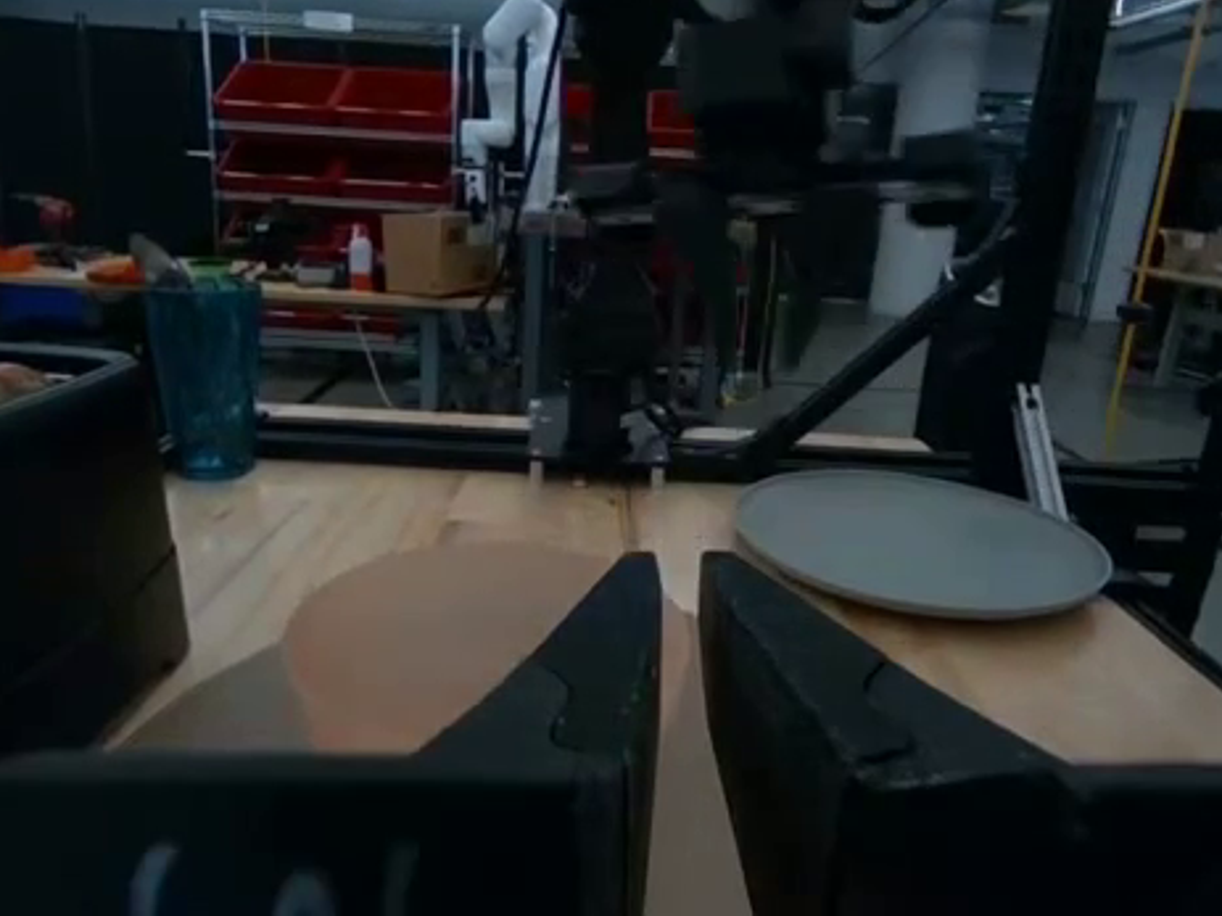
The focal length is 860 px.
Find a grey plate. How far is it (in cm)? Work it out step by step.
Position in the image: (901, 542)
Opposite edges: (737, 509), (1105, 583)
Apparent size = sqrt((1105 - 737)**2 + (583 - 509)**2) = 375 px
True size ~ 26.7 cm
Depth = focal length * true size / apparent size = 860 * 26.7 / 375 = 61.2 cm
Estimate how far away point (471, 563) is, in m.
0.444
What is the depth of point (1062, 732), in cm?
43.7
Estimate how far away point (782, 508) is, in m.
0.717
